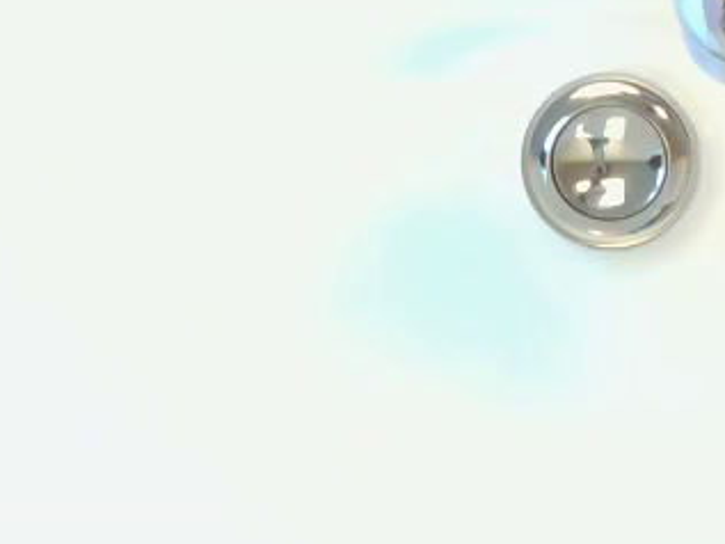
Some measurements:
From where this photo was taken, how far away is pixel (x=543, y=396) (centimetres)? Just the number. 43.8
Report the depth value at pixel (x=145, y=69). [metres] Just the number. 0.456
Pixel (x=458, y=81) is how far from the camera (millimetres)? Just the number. 448
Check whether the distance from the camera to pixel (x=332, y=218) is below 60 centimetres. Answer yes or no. yes
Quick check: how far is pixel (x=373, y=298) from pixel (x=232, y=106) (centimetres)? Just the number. 7.9
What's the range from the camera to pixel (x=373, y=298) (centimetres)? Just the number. 44.5
